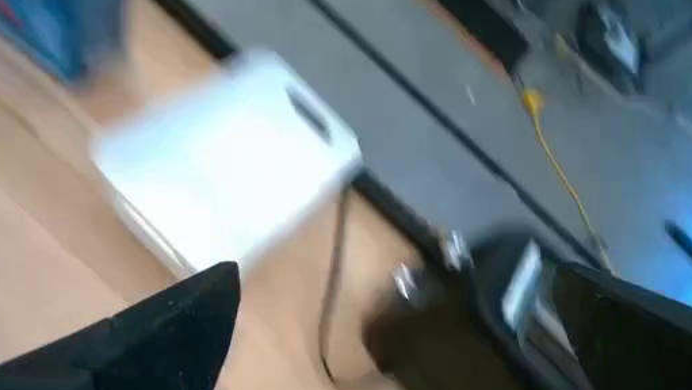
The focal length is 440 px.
At what distance from the camera does point <374, 343> appear?
[A] 17 in
[B] 34 in
[C] 8 in
[A]
Point <167, 122> — depth?
[A] 14 in
[B] 25 in
[C] 8 in
[D] 43 in
[A]
what is distance of point <286, 178> to the camera
[A] 16 in
[B] 8 in
[A]
Checking: how far is point <207, 244> from my camera right now?
[A] 22 in
[B] 35 in
[C] 13 in
[C]
